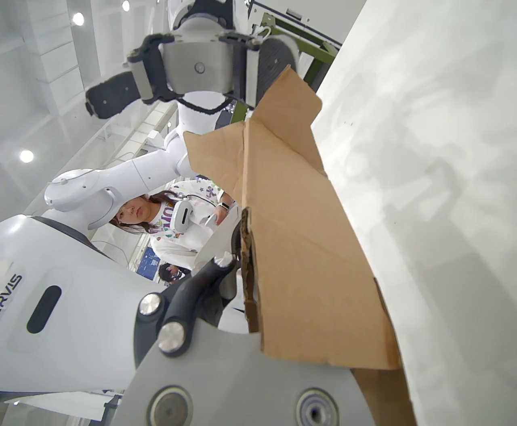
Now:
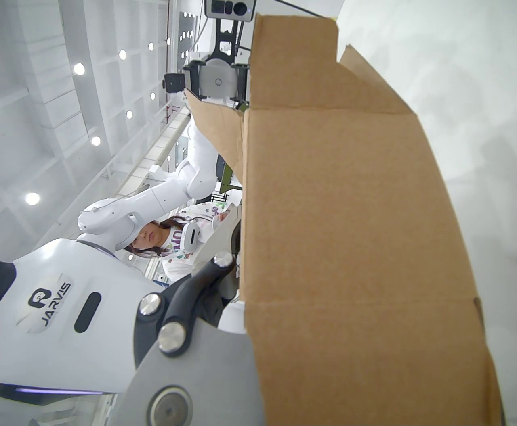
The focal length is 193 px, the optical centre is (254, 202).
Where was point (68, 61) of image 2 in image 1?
[67, 9]
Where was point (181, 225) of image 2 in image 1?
[173, 202]
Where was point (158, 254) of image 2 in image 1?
[146, 230]
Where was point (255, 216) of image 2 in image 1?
moved
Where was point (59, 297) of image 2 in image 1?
[8, 291]
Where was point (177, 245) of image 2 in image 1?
[167, 223]
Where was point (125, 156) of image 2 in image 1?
[124, 119]
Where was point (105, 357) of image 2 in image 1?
[65, 359]
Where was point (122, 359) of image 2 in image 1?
[85, 362]
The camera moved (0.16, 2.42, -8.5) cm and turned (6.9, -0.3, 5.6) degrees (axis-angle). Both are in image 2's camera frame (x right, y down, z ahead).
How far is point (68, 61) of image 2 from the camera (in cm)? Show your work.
Same point in image 1: (67, 9)
Lens distortion: too large to triangulate
Depth by eye: about 362.3 cm
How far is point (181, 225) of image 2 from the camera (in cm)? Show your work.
Same point in image 1: (173, 202)
Lens distortion: small
With the camera's turn undone = (173, 202) rotated by (-6.9, 0.3, -5.6) degrees = (175, 233)
Disparity in y = 233 - 225 = 8 px, too small to triangulate
Depth by eye: about 98.1 cm
